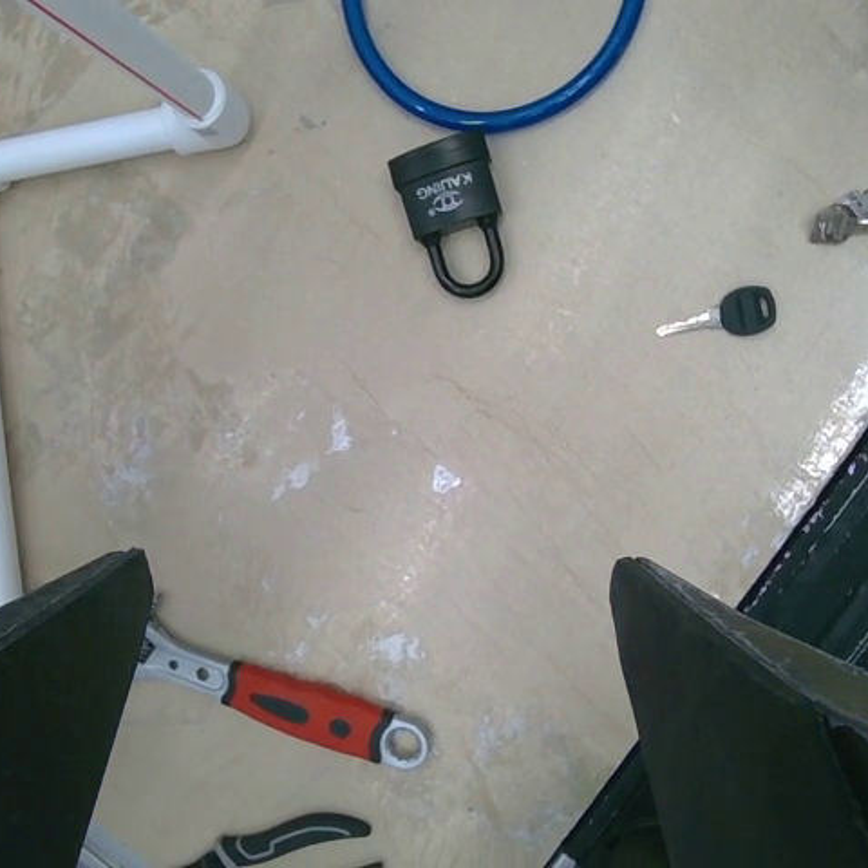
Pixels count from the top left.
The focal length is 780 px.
Does hugging the left side of the frame give less or more clearance from the silver key at 850,217 than hugging the right side?
Answer:
more
Which way should I push the silver key at 850,217 to get it closer to the black padlock: right or left, from the camera's view?
Answer:
left
